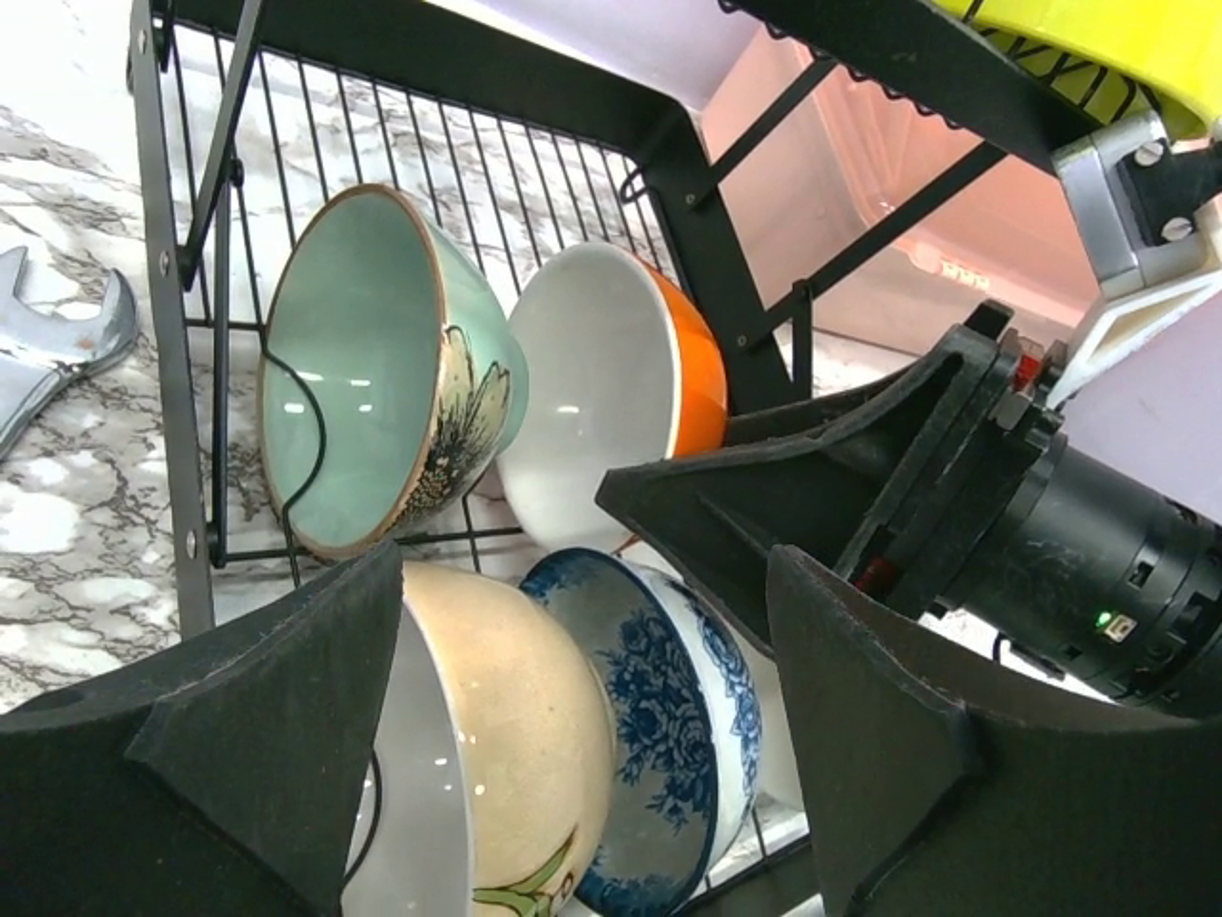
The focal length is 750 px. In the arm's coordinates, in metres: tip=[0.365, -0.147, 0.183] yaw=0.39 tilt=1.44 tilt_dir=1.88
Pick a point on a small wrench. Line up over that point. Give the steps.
Small wrench: pixel (48, 352)
Going straight down, the gripper lands at: (479, 629)
Offset right in the picture ≈ -0.123 m
Offset up in the picture ≈ 0.105 m
Picture right, in the arm's axes = (cos(yaw), sin(yaw)) = (cos(0.39), sin(0.39)) = (0.925, 0.380)
Picture up, in the arm's axes = (-sin(yaw), cos(yaw)) = (-0.380, 0.925)
Move = offset right × picture right + offset up × picture up = -0.123 × (0.925, 0.380) + 0.105 × (-0.380, 0.925) = (-0.154, 0.050) m
Target = tip + move = (0.365, -0.147) + (-0.154, 0.050) = (0.211, -0.097) m
Length of the move = √((-0.154)² + 0.050²) = 0.162 m
Already lined up (within 0.02 m)? 0.162 ≥ 0.02, so no
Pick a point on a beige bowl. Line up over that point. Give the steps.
Beige bowl: pixel (527, 702)
Going straight down, the gripper lands at: (479, 629)
Offset right in the picture ≈ 0.012 m
Offset up in the picture ≈ -0.017 m
Picture right, in the arm's axes = (cos(yaw), sin(yaw)) = (cos(0.39), sin(0.39)) = (0.925, 0.380)
Picture up, in the arm's axes = (-sin(yaw), cos(yaw)) = (-0.380, 0.925)
Move = offset right × picture right + offset up × picture up = 0.012 × (0.925, 0.380) + (-0.017) × (-0.380, 0.925) = (0.018, -0.011) m
Target = tip + move = (0.365, -0.147) + (0.018, -0.011) = (0.383, -0.158) m
Length of the move = √(0.018² + (-0.011)²) = 0.021 m
Already lined up (within 0.02 m)? 0.021 ≥ 0.02, so no
